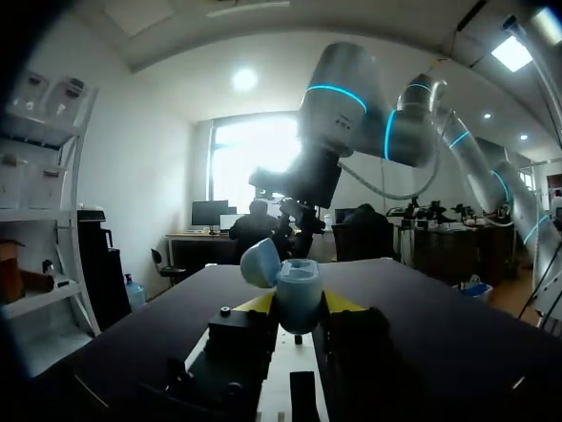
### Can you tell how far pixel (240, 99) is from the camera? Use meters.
2.42 m.

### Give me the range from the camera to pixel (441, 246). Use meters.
1.32 m.

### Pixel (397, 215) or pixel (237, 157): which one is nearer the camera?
Pixel (397, 215).

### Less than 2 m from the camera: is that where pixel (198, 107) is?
Nope.

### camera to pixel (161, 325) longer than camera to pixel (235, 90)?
Nope.

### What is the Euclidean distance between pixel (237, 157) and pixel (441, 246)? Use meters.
2.83 m.

